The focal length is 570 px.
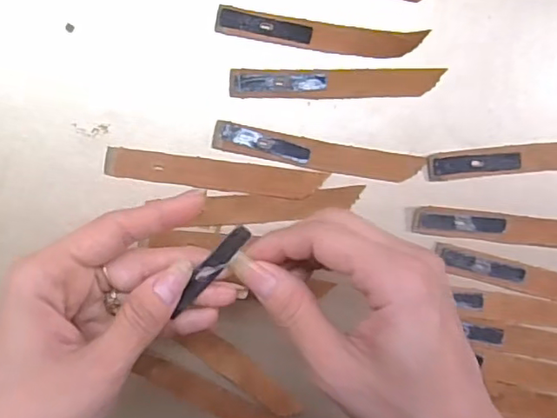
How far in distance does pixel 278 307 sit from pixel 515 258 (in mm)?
177

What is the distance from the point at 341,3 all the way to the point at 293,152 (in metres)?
0.090

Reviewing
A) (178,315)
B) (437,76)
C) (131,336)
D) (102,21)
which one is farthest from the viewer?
(437,76)

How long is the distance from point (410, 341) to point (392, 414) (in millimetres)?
31

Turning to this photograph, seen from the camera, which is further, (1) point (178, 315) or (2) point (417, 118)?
(2) point (417, 118)

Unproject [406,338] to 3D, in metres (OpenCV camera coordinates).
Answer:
(0.048, 0.049, 0.233)

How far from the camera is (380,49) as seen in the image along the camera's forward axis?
0.330m

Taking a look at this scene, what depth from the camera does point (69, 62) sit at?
308 mm

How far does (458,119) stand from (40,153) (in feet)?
0.802

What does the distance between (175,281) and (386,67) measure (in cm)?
17.8

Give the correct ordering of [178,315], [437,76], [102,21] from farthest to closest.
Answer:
1. [437,76]
2. [102,21]
3. [178,315]

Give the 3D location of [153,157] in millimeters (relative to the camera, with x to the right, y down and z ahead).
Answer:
(-73, -30, 322)

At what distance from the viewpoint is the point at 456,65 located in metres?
0.341

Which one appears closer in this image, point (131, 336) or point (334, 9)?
point (131, 336)

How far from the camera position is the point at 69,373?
223 mm

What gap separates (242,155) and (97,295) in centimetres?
12.1

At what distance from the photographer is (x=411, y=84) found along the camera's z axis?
0.338m

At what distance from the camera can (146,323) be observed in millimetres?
239

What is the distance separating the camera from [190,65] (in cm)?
31.8

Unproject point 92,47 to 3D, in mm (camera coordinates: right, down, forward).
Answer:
(-106, -92, 308)

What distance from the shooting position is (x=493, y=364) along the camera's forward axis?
364 millimetres

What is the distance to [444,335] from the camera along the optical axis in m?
0.239

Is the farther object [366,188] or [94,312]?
[366,188]
